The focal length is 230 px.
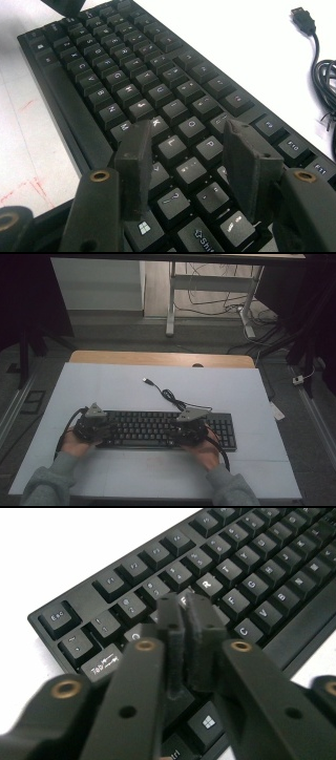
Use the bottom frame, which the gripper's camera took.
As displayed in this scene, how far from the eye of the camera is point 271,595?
14.7 cm

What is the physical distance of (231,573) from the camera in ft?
0.489

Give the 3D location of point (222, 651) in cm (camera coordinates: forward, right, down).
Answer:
(6.9, 1.6, 0.5)

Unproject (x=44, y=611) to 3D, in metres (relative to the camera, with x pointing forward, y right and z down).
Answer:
(0.130, -0.071, -0.013)

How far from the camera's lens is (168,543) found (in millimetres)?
157

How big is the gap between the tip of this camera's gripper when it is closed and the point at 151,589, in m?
0.042

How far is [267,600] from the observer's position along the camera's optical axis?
0.482 feet

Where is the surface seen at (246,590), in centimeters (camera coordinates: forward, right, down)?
(14.7, 5.0, -2.8)

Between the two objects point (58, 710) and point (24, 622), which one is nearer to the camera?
point (58, 710)

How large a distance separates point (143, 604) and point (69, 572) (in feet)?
0.227

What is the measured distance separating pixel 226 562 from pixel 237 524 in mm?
41

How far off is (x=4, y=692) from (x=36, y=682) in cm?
1.8

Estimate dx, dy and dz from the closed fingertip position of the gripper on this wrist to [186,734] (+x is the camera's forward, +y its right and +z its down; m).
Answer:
(0.006, 0.006, 0.055)

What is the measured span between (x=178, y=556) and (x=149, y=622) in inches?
2.15

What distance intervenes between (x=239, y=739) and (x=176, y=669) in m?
0.030

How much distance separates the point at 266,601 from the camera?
143 millimetres

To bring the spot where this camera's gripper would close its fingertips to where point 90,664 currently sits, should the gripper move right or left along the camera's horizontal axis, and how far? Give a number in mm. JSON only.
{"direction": "left", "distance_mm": 44}

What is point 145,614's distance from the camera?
0.137 meters

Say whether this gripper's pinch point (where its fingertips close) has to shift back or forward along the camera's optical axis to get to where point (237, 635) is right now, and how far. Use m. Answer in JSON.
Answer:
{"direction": "forward", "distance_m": 0.026}

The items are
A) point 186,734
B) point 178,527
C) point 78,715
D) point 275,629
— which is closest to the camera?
point 78,715

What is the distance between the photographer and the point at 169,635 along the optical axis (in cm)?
7.6

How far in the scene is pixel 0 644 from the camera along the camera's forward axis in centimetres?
14.1

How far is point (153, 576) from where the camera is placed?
0.147m

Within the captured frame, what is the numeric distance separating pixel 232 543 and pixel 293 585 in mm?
51

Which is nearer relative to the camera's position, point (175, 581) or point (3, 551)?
point (175, 581)

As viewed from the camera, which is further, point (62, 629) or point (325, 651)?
point (325, 651)

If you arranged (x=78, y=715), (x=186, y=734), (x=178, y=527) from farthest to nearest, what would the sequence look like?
1. (x=178, y=527)
2. (x=186, y=734)
3. (x=78, y=715)
